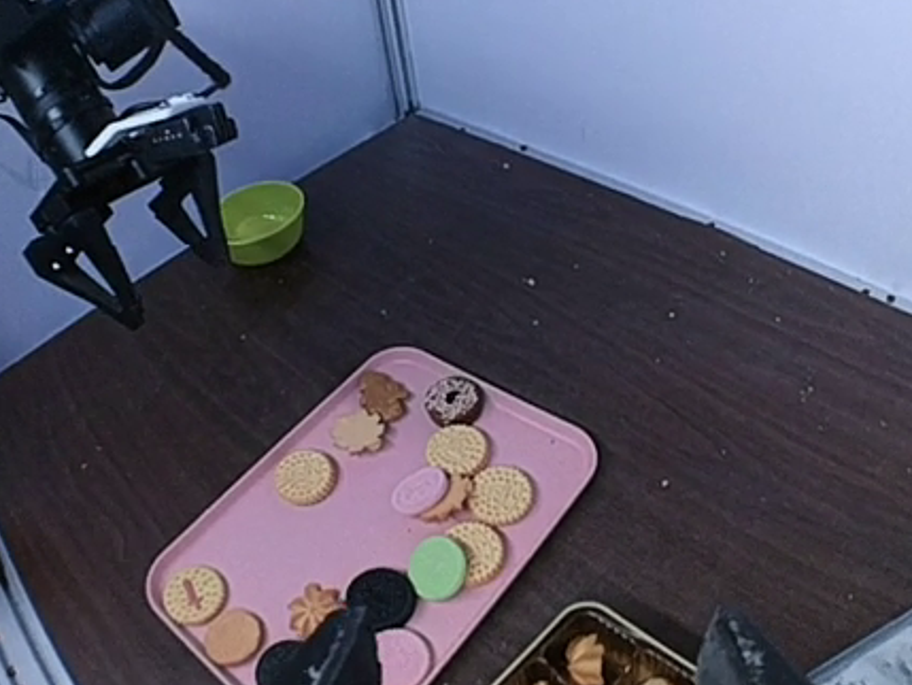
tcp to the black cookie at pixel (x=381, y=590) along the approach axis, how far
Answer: 0.249 meters
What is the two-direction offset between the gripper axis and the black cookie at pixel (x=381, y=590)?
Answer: 0.096 meters to the left, 0.290 meters down
